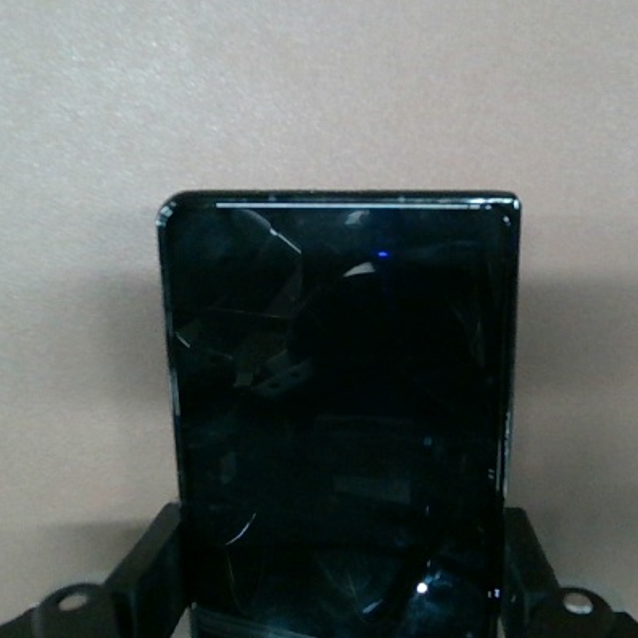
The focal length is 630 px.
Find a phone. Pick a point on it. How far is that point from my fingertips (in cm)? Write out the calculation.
Where the fingertips would meet: at (344, 529), depth ≈ 16.4 cm
Phone: at (340, 323), depth ≈ 11.9 cm
Ahead = object depth - fingertip depth = 11.9 - 16.4 = -4.5 cm
Right of the fingertips ≈ 0.2 cm
Down from the fingertips ≈ -5.7 cm
Distance = √(ahead² + right² + down²) = √((-4.5)² + 0.2² + (-5.7)²) = 7.3 cm
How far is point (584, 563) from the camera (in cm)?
17.5
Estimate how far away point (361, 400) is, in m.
0.122
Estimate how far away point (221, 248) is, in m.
0.119
